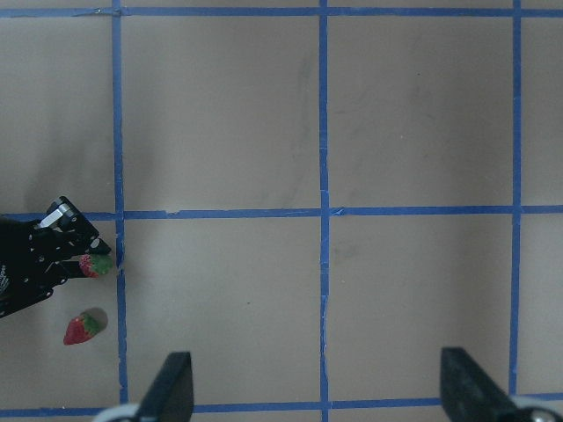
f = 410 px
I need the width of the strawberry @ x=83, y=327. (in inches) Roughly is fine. Roughly 1 in.
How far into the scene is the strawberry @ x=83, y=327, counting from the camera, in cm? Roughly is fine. Roughly 47 cm.
